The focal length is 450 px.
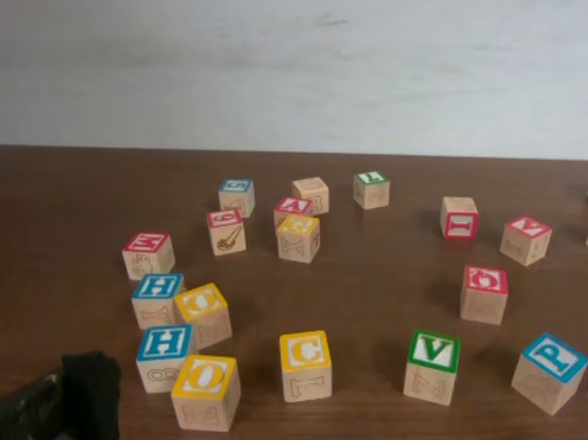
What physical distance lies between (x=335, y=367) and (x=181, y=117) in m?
0.443

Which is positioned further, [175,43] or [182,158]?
[182,158]

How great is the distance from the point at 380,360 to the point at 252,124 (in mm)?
403

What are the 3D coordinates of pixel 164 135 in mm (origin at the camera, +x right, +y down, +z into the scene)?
(-179, -119, 653)

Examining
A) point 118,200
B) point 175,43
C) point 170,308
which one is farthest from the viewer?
point 175,43

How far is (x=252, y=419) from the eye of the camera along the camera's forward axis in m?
0.279

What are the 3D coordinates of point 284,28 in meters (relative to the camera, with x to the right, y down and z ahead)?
(-0.011, -0.234, 0.550)

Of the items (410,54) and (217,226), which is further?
(410,54)

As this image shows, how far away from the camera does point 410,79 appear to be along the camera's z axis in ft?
1.831

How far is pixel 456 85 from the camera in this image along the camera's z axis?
0.554 metres

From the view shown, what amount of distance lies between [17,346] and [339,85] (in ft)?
1.426

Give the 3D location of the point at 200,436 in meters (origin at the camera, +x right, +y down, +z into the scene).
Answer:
(-0.054, 0.127, 0.272)

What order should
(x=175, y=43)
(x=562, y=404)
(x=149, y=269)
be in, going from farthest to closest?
(x=175, y=43) → (x=149, y=269) → (x=562, y=404)

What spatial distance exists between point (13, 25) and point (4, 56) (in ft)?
0.151

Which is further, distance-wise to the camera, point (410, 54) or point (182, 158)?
point (182, 158)

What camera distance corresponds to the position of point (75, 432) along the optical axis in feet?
0.269

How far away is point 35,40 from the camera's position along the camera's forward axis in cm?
60.9

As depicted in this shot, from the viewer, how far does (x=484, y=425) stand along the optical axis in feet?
0.859

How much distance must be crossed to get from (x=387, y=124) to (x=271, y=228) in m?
0.237

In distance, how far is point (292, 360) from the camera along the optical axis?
27.8cm

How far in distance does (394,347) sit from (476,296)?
73 millimetres

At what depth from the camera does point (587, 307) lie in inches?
13.45

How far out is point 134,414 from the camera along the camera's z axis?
0.289m
